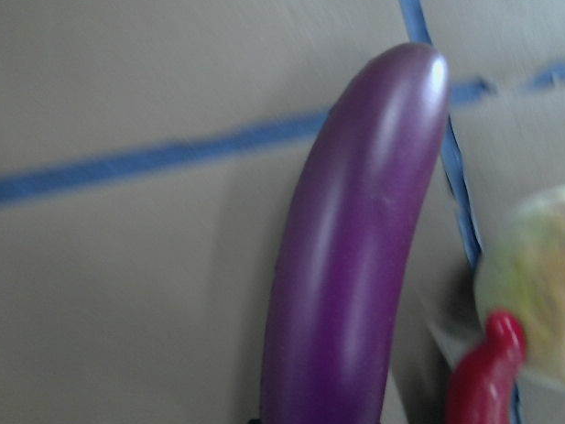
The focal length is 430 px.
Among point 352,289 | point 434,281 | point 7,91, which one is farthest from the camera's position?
point 434,281

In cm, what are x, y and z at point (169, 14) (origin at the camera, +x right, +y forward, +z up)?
(-4.4, 16.5, 7.7)

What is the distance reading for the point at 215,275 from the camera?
0.533 ft

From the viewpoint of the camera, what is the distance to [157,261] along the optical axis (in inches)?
6.26

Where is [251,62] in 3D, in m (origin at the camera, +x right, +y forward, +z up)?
(-0.012, 0.170, 0.059)

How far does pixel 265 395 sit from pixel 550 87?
18.1 cm

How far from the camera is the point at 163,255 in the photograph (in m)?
0.160

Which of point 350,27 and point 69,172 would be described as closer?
point 69,172

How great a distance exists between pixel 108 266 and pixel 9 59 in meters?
0.083

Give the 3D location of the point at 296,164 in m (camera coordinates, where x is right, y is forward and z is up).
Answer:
(0.005, 0.171, 0.019)

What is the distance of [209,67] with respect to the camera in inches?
6.57

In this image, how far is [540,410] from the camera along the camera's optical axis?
0.594ft

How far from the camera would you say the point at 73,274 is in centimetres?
15.4

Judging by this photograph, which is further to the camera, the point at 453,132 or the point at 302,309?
the point at 453,132

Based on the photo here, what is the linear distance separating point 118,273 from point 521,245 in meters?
0.138

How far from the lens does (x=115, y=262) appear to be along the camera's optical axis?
0.157 m

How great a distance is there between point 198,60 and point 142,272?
8.4 centimetres

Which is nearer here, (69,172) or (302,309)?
(302,309)

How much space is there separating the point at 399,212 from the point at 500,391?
0.069m

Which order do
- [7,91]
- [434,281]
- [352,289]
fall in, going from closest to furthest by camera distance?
[352,289] → [7,91] → [434,281]

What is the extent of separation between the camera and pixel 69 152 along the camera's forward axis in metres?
0.156

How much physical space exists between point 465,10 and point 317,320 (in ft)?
0.506

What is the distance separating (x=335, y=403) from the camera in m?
0.120
